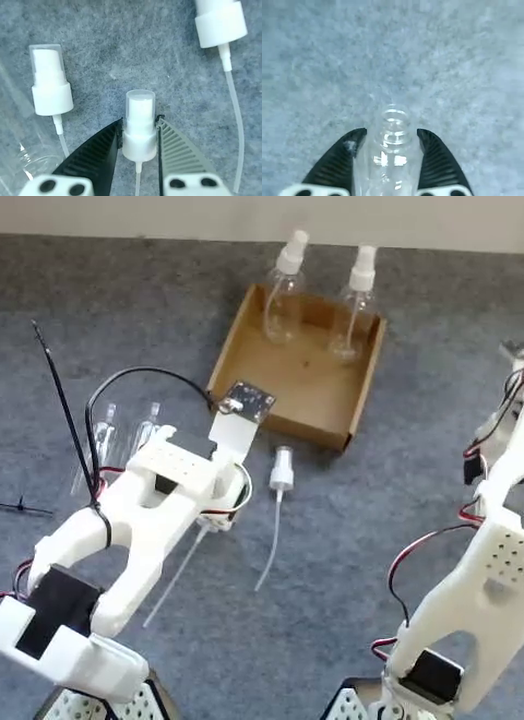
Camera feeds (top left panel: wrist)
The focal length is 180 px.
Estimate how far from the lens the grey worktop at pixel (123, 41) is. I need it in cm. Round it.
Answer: around 11 cm
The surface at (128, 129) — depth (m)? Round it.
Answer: around 0.12 m
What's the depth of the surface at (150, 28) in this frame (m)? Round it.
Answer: around 0.11 m
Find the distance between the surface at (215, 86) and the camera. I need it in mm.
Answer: around 118 mm
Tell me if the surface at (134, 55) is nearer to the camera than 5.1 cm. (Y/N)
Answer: N
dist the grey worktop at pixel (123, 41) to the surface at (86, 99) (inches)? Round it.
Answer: around 2 in
